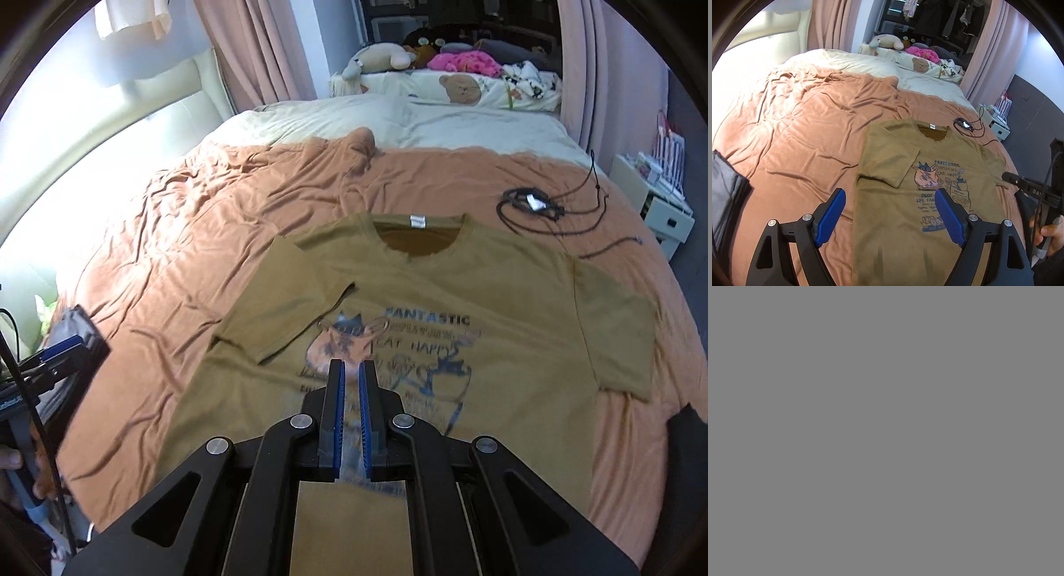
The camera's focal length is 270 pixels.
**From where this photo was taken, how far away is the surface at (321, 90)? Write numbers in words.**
one hundred twenty-two centimetres

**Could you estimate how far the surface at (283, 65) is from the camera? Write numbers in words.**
one hundred ten centimetres

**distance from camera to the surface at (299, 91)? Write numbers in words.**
one hundred twenty-two centimetres

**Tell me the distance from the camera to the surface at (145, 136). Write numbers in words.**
ninety-three centimetres

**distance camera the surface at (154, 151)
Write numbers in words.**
ninety-nine centimetres

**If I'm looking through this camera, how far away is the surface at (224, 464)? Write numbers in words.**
six centimetres

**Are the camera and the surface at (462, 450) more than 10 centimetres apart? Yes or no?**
no

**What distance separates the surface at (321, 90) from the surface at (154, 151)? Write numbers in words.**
ninety-two centimetres

